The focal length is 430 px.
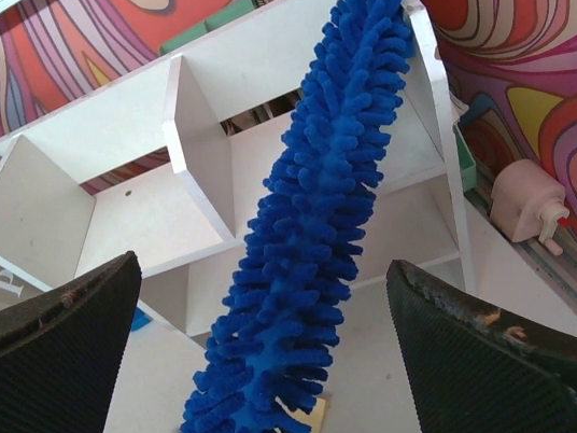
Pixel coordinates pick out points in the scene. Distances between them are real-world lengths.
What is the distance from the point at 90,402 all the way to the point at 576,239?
596mm

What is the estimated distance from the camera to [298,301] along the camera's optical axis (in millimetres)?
200

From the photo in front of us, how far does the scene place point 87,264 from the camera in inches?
16.90

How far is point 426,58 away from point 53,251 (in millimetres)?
374

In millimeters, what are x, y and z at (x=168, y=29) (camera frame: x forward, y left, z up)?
(666, 191, 297)

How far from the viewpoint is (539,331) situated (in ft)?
0.29

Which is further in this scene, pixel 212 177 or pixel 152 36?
pixel 152 36

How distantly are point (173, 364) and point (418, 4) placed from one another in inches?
21.61

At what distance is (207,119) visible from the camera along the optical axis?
1.308 ft

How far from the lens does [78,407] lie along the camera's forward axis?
0.326 feet

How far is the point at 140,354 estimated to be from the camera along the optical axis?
648 mm

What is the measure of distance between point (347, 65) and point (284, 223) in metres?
0.11

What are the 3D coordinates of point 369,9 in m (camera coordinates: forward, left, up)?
(0.272, -0.051, 0.132)

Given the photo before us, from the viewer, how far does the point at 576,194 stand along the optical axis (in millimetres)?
486

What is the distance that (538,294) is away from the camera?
0.49 metres

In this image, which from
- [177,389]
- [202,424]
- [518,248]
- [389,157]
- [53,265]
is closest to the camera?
[202,424]

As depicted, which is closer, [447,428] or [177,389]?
[447,428]

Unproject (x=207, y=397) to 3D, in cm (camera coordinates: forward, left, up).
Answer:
(20.2, 3.9, -8.7)

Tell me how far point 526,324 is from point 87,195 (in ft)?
1.61

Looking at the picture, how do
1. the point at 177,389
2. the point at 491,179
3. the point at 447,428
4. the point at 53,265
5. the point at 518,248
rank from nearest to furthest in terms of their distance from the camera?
the point at 447,428, the point at 53,265, the point at 518,248, the point at 177,389, the point at 491,179

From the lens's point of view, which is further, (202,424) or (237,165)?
(237,165)

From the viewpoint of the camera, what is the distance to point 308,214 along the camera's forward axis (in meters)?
0.22

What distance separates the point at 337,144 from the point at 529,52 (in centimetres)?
31.4
